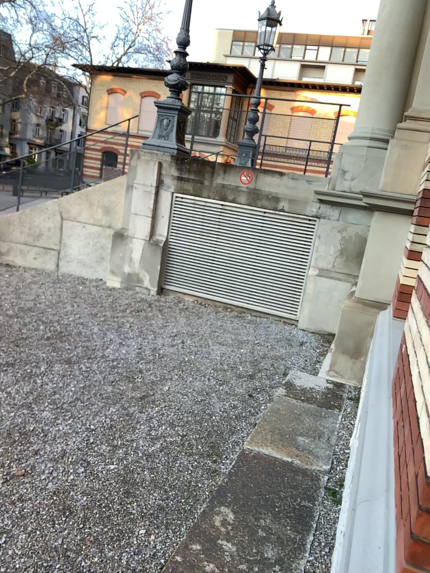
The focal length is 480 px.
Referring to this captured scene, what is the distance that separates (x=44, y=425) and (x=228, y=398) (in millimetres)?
1569

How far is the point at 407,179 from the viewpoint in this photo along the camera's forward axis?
14.9 feet

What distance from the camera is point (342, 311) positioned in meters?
4.93

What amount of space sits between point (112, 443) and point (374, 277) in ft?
10.0

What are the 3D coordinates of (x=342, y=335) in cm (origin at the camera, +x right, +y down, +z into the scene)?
(132, 57, 493)

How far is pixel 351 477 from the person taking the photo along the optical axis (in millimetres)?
1812

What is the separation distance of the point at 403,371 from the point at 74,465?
75.8 inches

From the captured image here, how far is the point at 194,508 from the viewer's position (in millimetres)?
2617

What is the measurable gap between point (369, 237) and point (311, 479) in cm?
269

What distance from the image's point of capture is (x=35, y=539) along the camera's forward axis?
2232 millimetres

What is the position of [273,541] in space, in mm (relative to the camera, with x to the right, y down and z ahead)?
(297, 1316, 2410)

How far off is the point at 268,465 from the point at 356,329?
85.8 inches

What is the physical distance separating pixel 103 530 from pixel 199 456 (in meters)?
0.91

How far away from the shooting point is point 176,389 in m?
4.17

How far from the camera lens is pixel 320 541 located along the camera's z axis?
96.9 inches

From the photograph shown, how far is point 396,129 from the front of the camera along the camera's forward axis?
4656 millimetres

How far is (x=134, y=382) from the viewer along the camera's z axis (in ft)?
13.7

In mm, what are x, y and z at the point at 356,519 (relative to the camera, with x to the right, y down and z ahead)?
(453, 764, 1530)
